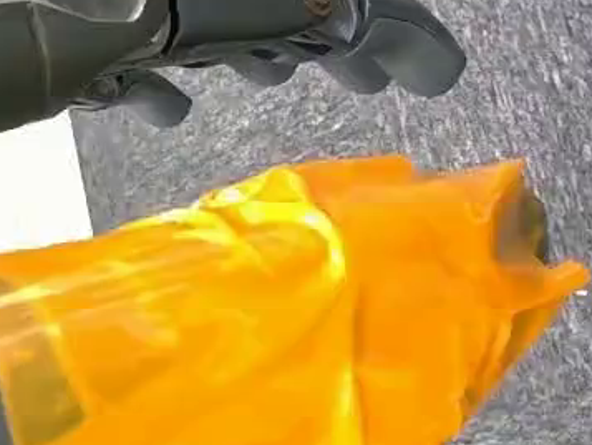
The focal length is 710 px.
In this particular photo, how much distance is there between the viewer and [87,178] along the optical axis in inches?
41.19

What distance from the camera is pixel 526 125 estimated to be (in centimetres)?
58.1

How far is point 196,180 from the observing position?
87.0 cm

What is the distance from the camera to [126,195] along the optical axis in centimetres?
97.4

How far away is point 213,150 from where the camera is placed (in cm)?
84.9

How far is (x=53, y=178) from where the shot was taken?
40.56 inches

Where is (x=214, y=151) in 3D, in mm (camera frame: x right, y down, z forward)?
(-97, -83, 846)

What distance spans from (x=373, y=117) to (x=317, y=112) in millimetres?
73

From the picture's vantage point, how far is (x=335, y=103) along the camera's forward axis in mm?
716

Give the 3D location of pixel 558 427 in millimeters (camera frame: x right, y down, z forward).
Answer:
(213, 167, 575)

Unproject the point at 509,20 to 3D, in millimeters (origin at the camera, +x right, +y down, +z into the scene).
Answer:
(173, -163, 587)

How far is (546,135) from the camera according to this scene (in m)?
0.570

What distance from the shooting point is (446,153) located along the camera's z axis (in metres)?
0.633
